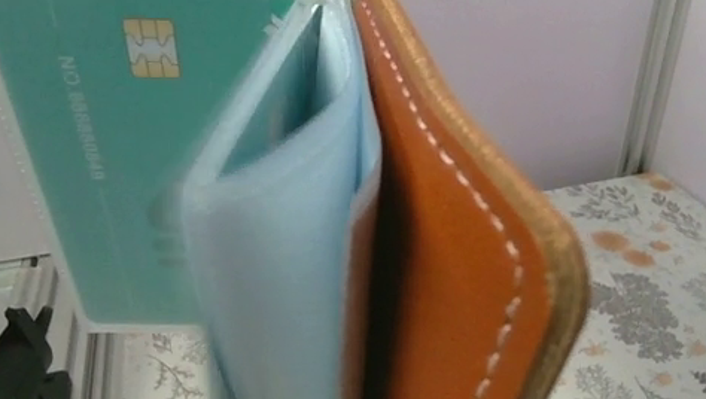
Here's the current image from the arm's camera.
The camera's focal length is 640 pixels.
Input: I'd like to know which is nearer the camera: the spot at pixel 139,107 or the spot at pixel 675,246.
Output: spot at pixel 139,107
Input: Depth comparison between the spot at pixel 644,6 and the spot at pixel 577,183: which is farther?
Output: spot at pixel 577,183
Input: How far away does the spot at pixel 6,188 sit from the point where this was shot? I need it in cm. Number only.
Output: 70.7
